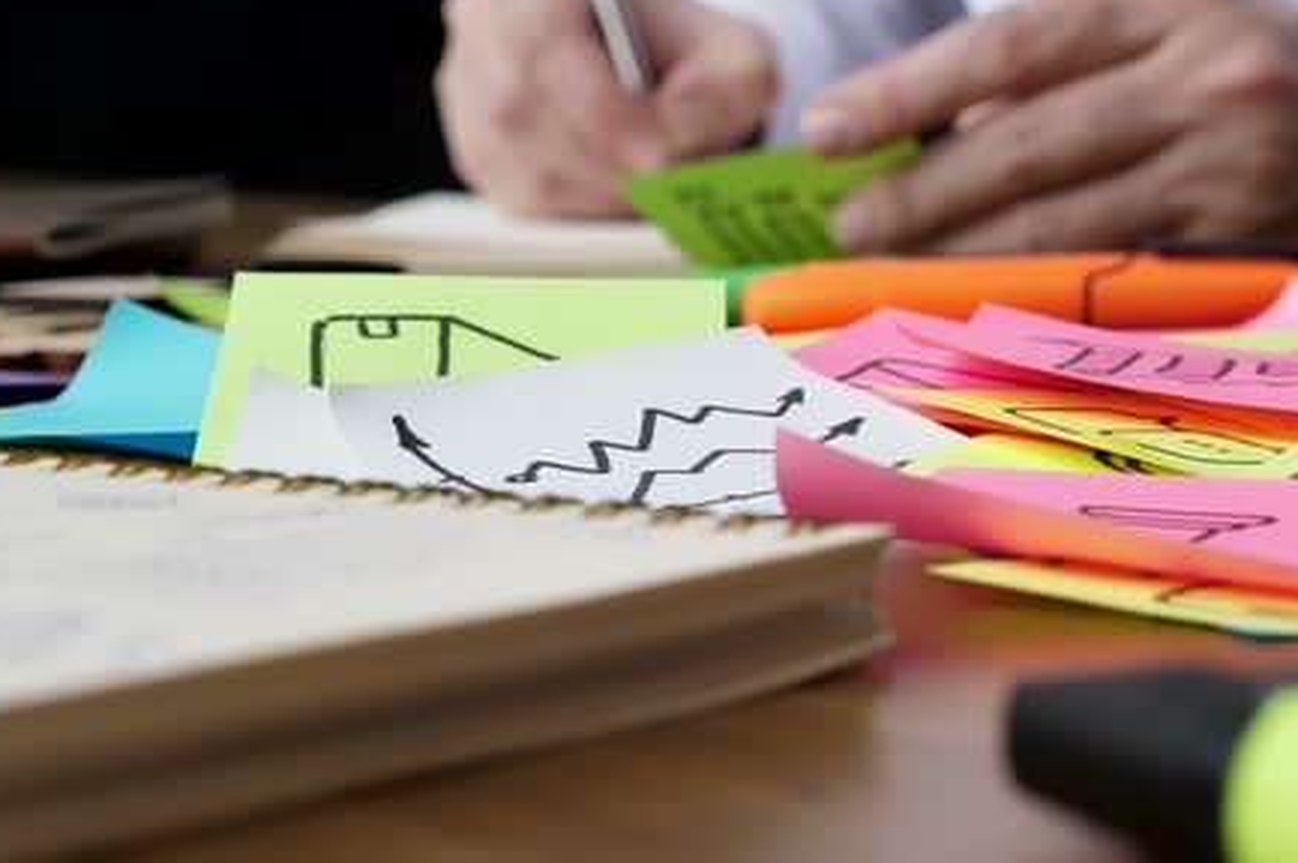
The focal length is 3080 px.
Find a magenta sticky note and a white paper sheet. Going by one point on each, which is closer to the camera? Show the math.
Magenta sticky note: pixel (1056, 528), depth ≈ 34.5 cm
White paper sheet: pixel (625, 427), depth ≈ 39.7 cm
Comparison: 34.5 < 39.7
Closer to the camera: magenta sticky note
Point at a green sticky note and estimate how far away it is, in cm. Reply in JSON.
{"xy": [436, 328], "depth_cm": 44.4}
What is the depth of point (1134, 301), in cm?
56.7
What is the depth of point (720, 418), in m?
0.402
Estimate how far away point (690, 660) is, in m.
0.307
